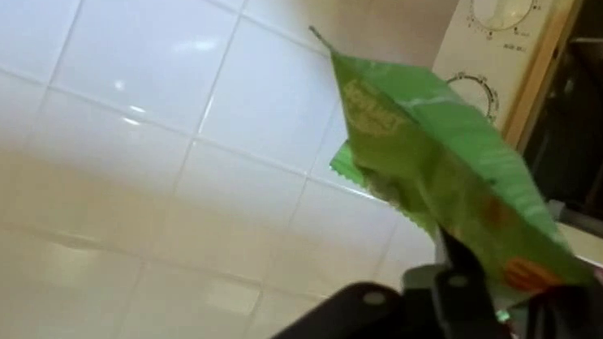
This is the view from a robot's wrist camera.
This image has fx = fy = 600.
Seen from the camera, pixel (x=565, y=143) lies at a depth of 0.442 m.
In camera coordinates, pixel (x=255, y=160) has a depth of 0.544 m.
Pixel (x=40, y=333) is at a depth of 0.508 m.
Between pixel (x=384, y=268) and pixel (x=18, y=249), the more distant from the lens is pixel (x=384, y=268).
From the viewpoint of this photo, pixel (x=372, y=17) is 0.555 m away.
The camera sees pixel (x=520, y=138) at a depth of 0.390 m.
